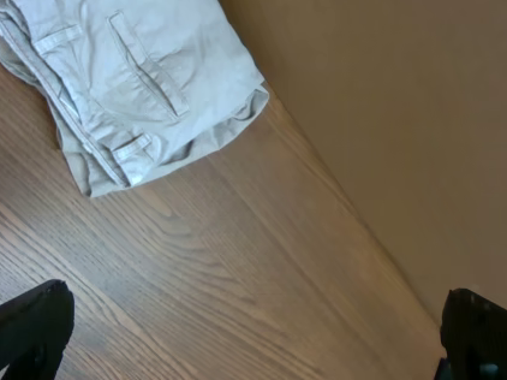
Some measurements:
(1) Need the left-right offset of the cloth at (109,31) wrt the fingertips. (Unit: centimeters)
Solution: Maybe 16.4 cm left.
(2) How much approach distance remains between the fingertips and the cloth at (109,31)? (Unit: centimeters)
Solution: 37.2 cm more.
